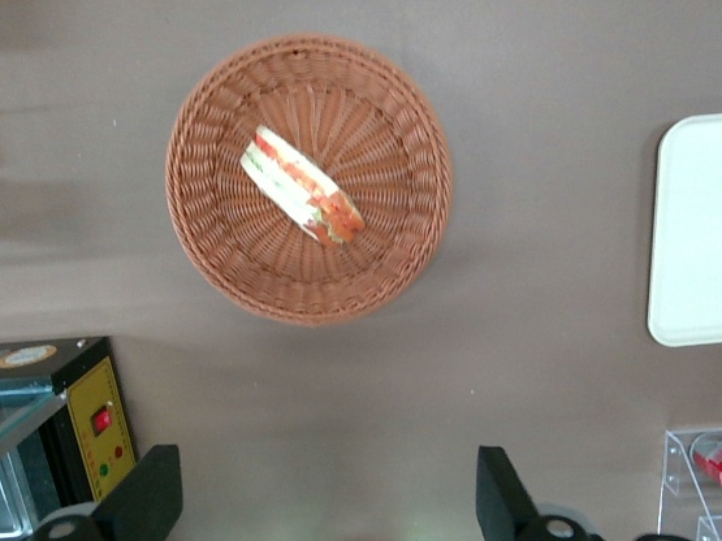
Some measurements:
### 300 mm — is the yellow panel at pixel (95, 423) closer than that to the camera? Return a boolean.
False

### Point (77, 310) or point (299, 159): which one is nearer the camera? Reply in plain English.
That's point (299, 159).

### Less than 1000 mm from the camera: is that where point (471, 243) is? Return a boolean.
True

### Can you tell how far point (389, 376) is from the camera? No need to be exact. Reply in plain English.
632 mm from the camera.

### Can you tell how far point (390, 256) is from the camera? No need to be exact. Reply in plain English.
566 mm from the camera.

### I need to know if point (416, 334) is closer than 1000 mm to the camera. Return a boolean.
True

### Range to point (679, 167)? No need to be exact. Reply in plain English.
Depth: 557 mm.

